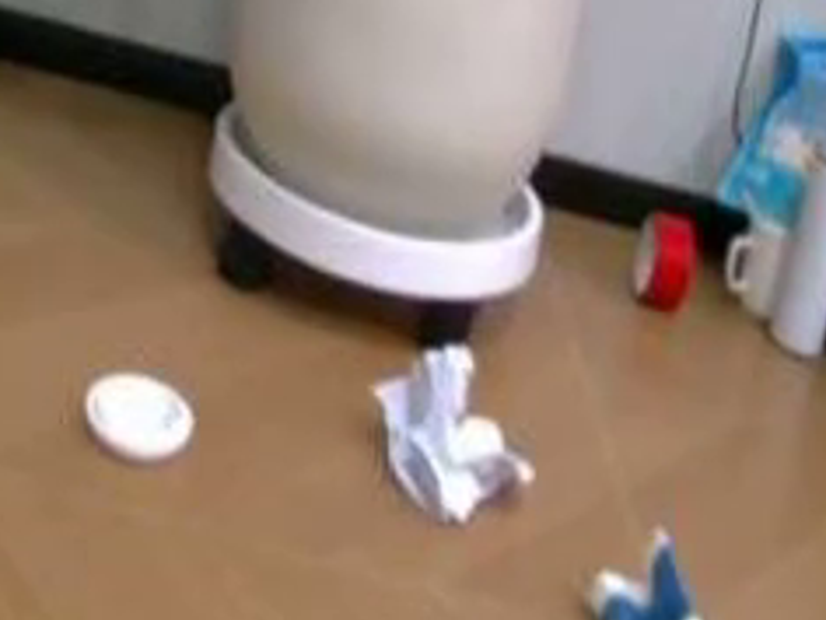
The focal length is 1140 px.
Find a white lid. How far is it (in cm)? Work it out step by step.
Pixel: (138, 415)
Edge pixels: (89, 416), (190, 416)
Apparent size = 190 - 89 = 101 px
True size: about 8.8 cm
Distance from the camera = focal length * true size / apparent size = 1140 * 8.8 / 101 = 99.3 cm
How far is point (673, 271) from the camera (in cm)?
142.8
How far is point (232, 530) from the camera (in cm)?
91.4
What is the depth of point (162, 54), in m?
1.686
